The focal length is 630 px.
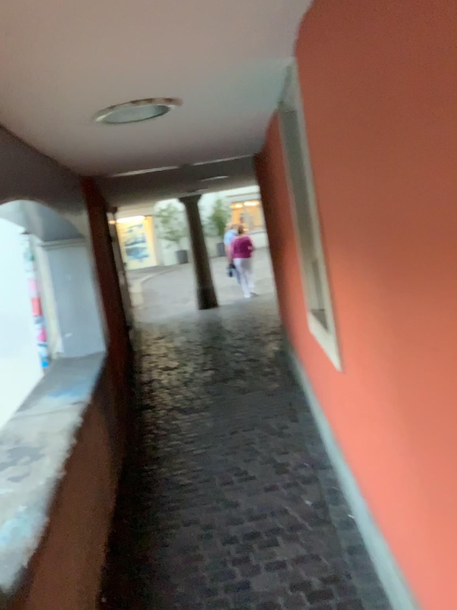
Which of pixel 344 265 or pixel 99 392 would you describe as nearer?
pixel 344 265

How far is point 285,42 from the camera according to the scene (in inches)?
84.5

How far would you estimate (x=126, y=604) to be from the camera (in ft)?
8.18

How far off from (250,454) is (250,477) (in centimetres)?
36

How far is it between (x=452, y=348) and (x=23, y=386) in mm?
2842

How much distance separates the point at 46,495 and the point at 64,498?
0.09m

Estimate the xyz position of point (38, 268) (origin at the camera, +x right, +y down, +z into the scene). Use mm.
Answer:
(-1339, -254, 4433)

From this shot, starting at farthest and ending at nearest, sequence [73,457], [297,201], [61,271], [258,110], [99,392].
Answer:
1. [61,271]
2. [99,392]
3. [258,110]
4. [297,201]
5. [73,457]

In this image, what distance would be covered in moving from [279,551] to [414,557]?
109 centimetres

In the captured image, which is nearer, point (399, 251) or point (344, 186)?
point (399, 251)

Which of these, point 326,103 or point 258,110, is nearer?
point 326,103

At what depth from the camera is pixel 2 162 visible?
8.41 ft

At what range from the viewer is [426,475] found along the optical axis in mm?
1496

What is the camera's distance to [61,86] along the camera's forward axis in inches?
81.8

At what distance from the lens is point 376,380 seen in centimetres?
180

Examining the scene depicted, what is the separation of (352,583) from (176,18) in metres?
2.00

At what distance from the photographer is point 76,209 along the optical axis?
4354 mm

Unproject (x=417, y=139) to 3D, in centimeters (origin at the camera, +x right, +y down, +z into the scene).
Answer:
(36, -31, 119)

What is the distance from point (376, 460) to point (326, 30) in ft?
4.11

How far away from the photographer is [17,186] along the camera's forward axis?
2.84 metres

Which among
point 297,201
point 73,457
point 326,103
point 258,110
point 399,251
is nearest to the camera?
point 399,251

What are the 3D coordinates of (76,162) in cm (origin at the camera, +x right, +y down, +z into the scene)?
(-98, -92, 404)

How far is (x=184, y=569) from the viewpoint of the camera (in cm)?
268
